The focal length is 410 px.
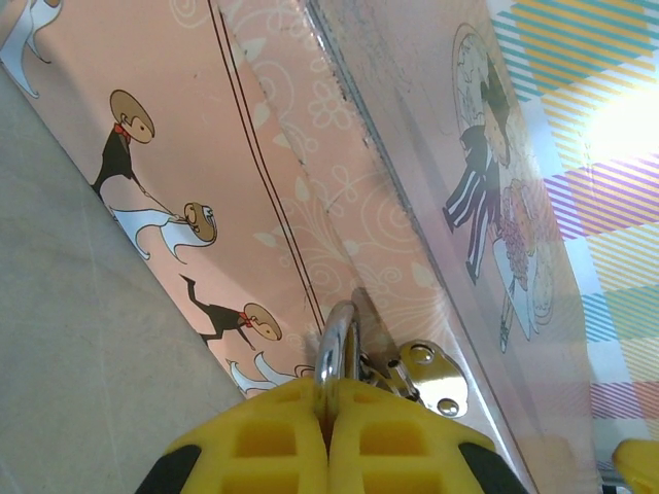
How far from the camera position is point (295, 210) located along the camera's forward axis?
8.3cm

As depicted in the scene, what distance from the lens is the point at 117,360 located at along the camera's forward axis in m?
0.109

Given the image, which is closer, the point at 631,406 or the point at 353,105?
the point at 353,105

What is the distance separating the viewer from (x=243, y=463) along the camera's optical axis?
59 millimetres

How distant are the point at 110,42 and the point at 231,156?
0.033 metres

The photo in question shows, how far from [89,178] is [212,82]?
0.056 meters

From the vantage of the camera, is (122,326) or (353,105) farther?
(122,326)

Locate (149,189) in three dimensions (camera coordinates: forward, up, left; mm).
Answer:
(100, 15, 43)

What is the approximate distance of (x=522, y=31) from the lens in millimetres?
360

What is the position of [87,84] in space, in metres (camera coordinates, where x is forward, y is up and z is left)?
(0.090, 0.037, 0.053)

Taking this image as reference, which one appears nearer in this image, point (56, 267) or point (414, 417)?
point (414, 417)

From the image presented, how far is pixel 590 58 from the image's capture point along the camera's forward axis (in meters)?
0.354

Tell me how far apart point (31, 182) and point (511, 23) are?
400 millimetres

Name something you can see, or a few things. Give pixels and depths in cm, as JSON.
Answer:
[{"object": "pink tin", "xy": [309, 175], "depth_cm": 7.4}, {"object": "small silver hasp", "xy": [432, 373], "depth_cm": 8.7}, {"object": "padlock", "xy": [336, 345], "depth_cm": 7.9}]

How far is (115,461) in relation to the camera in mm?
104

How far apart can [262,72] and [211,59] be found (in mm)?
11

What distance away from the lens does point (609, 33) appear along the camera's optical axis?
0.340 metres

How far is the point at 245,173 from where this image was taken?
83 millimetres
